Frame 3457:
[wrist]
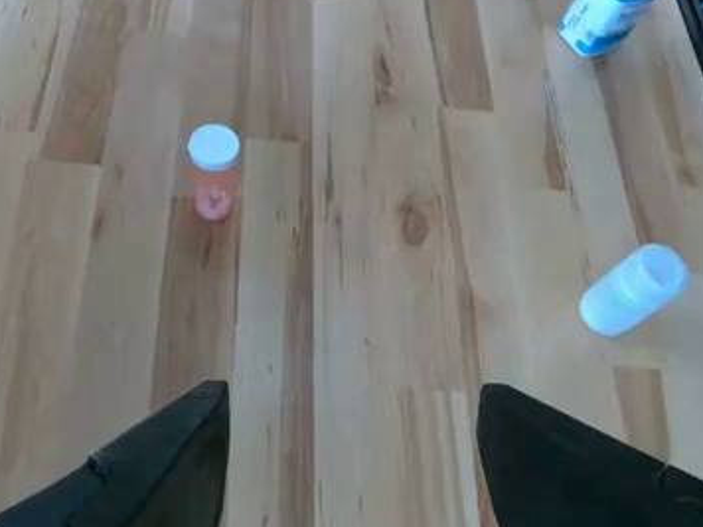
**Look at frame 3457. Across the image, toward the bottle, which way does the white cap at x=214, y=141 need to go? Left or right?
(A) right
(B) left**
A

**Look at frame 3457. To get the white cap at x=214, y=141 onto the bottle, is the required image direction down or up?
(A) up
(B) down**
B

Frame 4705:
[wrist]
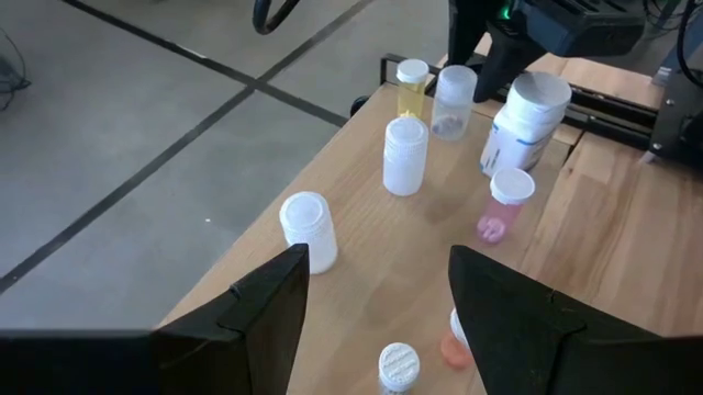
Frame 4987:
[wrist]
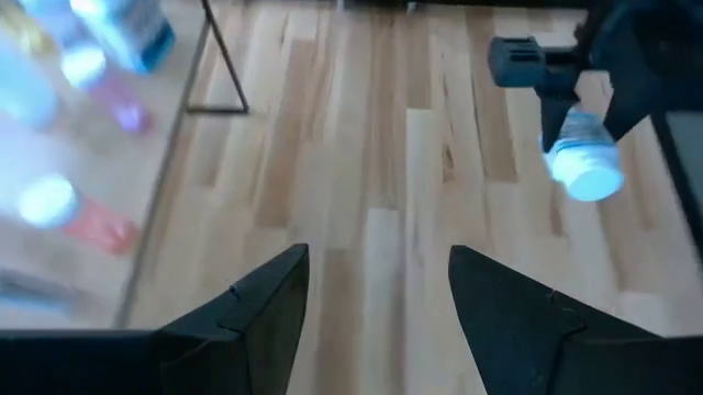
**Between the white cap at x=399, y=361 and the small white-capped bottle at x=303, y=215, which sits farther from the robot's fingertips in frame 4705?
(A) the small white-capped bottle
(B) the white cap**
A

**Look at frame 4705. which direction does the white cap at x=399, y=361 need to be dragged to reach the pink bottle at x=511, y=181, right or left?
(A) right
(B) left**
A

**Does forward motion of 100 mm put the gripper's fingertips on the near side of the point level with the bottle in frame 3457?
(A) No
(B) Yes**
B

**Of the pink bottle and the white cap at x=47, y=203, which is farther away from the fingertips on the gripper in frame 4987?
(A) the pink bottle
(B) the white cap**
A

